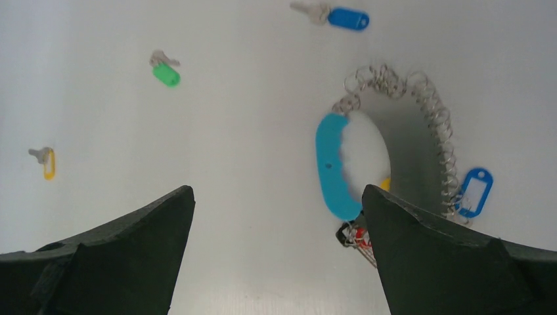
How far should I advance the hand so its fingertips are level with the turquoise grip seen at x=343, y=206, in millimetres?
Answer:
61
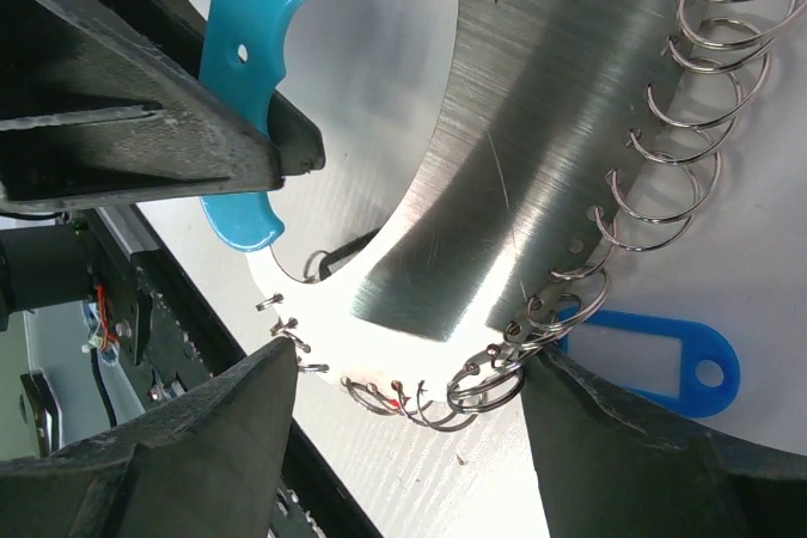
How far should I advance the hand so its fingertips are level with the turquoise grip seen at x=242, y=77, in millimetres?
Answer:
49
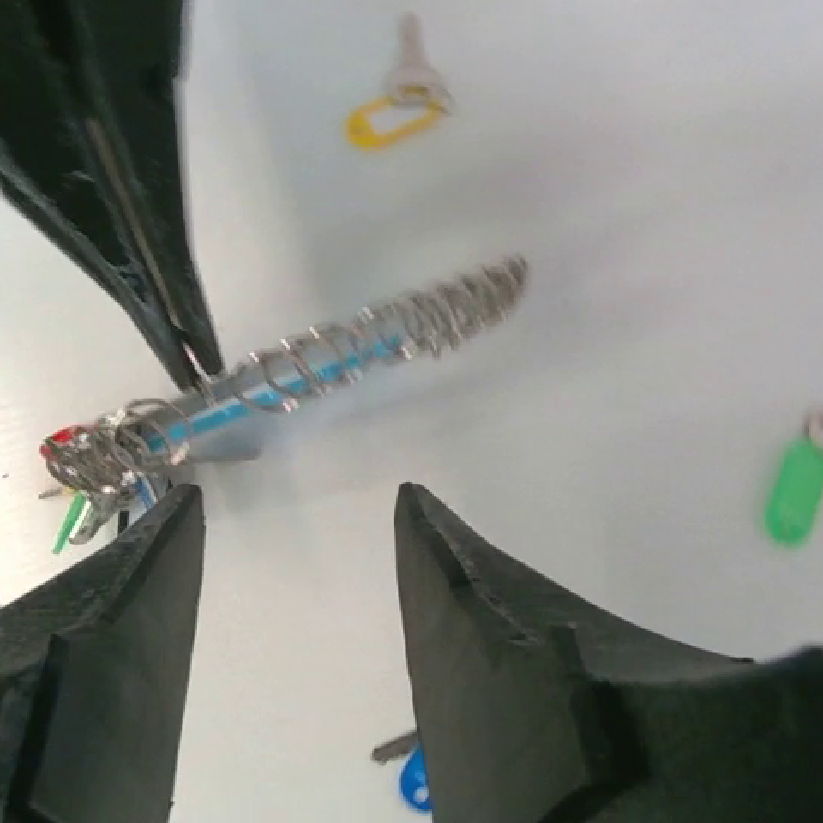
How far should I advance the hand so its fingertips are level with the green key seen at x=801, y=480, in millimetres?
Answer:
97
